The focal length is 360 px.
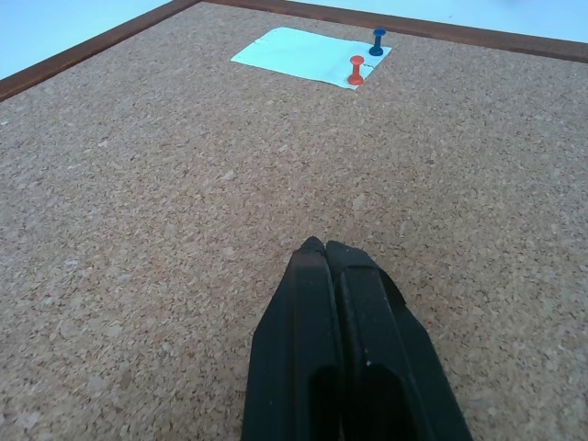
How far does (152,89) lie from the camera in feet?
0.599

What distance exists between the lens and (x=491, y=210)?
0.119m

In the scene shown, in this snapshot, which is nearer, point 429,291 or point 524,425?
point 524,425

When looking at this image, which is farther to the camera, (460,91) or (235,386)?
(460,91)

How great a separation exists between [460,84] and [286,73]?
0.086 metres

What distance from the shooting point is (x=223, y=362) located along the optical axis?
0.090 metres

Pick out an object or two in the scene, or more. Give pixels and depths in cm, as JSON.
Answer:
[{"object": "red pushpin", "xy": [356, 70], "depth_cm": 17.5}, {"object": "green note", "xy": [308, 55], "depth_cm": 19.9}, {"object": "blue pushpin", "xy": [377, 41], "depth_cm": 19.4}]

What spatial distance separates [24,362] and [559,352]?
0.134 meters

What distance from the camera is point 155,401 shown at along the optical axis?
3.32 inches

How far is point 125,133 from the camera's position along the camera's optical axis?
0.157 metres

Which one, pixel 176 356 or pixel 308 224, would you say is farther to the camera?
pixel 308 224

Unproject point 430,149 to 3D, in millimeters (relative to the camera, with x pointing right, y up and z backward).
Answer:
(53, 29, -141)

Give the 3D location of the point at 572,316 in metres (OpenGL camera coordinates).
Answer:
(0.073, -0.024, -0.094)

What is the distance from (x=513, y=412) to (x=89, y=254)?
0.403 feet

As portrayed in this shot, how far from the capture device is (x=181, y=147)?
14.9cm

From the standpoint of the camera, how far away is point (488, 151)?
139 millimetres

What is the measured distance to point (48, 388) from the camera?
0.287 feet

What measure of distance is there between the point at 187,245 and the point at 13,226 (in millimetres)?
64
